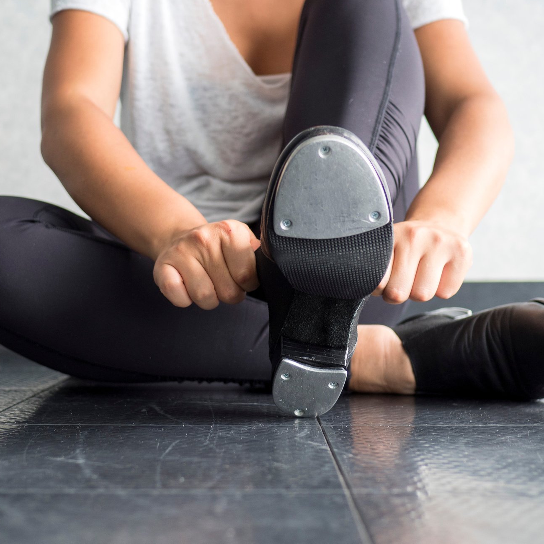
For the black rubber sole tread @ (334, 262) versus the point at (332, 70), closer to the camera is the black rubber sole tread @ (334, 262).
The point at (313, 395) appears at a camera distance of 814mm.
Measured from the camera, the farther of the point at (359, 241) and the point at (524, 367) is the point at (524, 367).
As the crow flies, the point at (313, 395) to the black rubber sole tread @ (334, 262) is 177mm.
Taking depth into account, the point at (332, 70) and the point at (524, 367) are 357mm apart.
